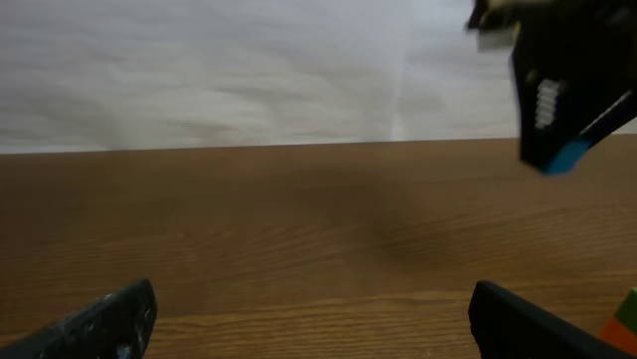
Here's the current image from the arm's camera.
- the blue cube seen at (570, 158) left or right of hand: right
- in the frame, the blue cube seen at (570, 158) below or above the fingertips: above
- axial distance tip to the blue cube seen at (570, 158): 13.7 cm
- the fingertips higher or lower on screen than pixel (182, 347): higher
